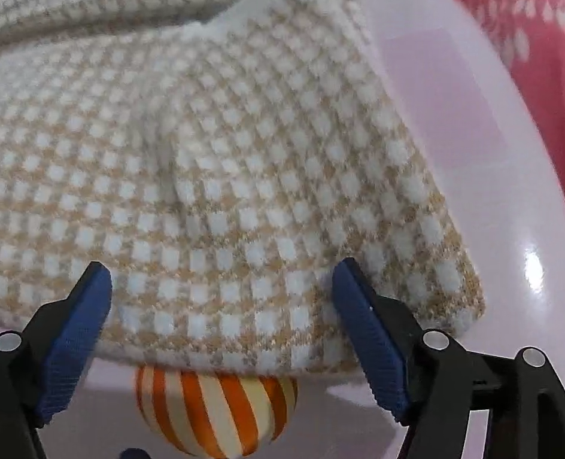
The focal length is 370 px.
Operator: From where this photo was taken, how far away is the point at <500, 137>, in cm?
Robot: 15.8 cm
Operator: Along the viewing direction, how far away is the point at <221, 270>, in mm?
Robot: 120 mm
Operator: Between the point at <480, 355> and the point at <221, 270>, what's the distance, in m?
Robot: 0.083 m
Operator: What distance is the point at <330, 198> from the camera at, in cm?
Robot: 12.5 cm
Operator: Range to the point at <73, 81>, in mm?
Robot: 153 mm
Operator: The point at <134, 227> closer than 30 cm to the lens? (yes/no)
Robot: yes
